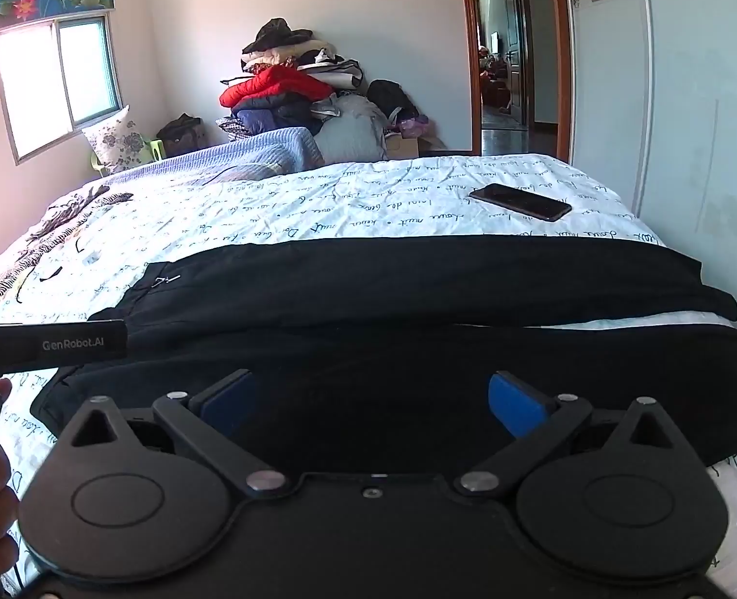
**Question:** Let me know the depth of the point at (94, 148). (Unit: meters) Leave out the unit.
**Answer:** 1.966

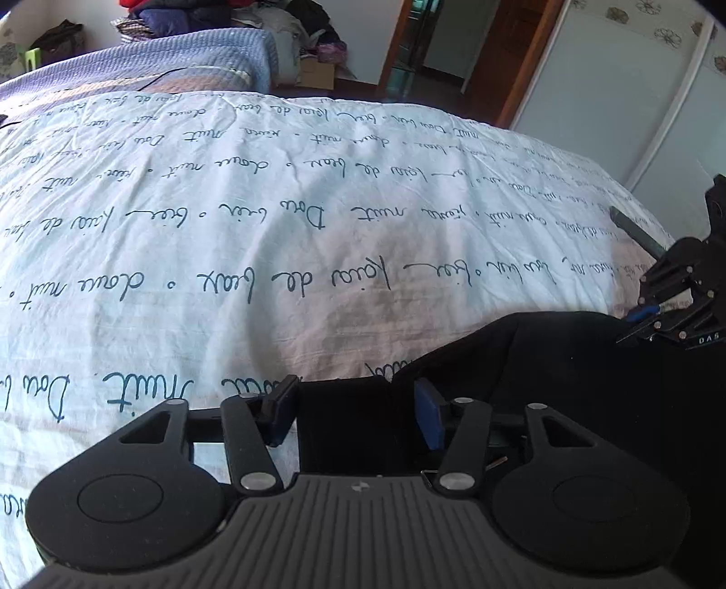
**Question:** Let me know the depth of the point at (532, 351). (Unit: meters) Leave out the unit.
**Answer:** 0.185

